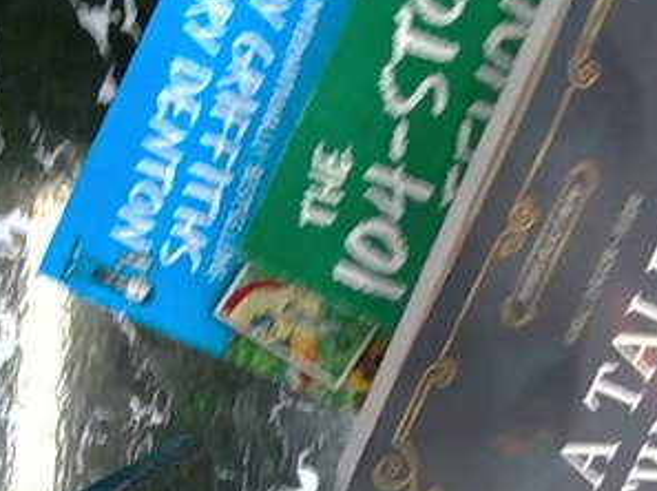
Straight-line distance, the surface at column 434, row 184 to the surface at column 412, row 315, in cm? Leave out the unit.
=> 3.3
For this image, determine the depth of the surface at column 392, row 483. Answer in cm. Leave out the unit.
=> 19.1
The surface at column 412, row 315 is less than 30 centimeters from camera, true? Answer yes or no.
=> Yes.
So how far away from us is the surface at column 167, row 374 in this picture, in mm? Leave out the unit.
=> 293
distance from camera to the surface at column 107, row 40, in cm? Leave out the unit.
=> 28.6
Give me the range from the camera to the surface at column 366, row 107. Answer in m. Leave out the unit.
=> 0.207
